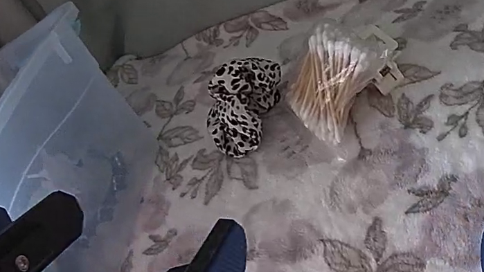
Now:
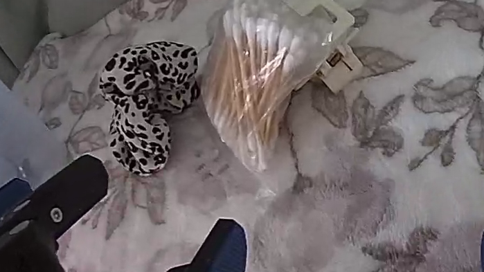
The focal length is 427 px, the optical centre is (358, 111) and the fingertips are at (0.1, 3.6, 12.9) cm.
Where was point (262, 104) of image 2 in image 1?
[338, 99]
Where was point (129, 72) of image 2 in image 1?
[235, 77]
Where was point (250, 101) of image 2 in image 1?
[329, 96]
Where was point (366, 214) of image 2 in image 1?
[409, 169]
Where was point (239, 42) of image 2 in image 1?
[322, 56]
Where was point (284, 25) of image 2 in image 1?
[355, 45]
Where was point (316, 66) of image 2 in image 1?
[373, 74]
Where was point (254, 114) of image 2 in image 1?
[332, 105]
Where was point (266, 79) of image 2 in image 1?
[342, 81]
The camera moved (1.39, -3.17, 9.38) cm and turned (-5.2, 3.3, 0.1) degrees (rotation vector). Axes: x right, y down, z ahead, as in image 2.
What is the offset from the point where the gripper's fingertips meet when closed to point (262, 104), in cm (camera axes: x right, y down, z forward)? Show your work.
Same point in image 1: (338, 99)
Lens distortion: small
Without the rotation = (338, 99) rotated by (5.2, -3.3, -0.1) degrees = (313, 60)
Disparity in x = 313 - 262 = 51 px
Pixels from centre = 313 - 358 = -45 px
Depth = (focal length × move right - pixels from centre × move ahead) / disparity = (427 × 1.39 - (-45) × 9.38) / 51 = (593.53 - (-422.1)) / 51 = 1015.63 / 51 = 19.9 cm
Right of the camera = (x - centre x) × depth / focal length = (262 - 358) × 19.9 / 427 = -4.5 cm
Down from the camera = (y - centre y) × depth / focal length = (104 - 111) × 19.9 / 427 = -0.3 cm
Offset = (right, down, depth) - fingertips = (-4.5, -0.3, 19.9) - (0.1, 3.6, 12.9) = (-4.6, -3.9, 7.0) cm
If I closed now, would that point be between the fingertips? no
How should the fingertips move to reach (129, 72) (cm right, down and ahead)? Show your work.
Same point in image 1: (235, 77)
Lens distortion: too large to triangulate
Depth ≈ 20.3 cm
Right of the camera ≈ -12.2 cm
Down from the camera ≈ -2.1 cm
Offset = (right, down, depth) - fingertips = (-12.2, -2.1, 20.3) - (0.1, 3.6, 12.9) = (-12.3, -5.7, 7.4) cm
If I closed now, would that point be between the fingertips? no
